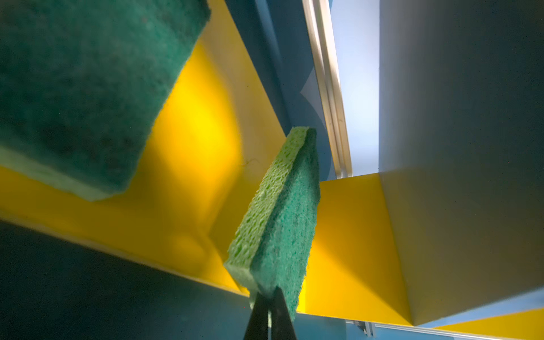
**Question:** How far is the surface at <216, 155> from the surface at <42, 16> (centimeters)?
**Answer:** The real-world distance between the surface at <216, 155> and the surface at <42, 16> is approximately 8.6 centimetres.

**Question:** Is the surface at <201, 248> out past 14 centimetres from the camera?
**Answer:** no

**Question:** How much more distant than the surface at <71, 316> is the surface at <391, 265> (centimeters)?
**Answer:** The extra depth of the surface at <391, 265> over the surface at <71, 316> is 17.0 centimetres.

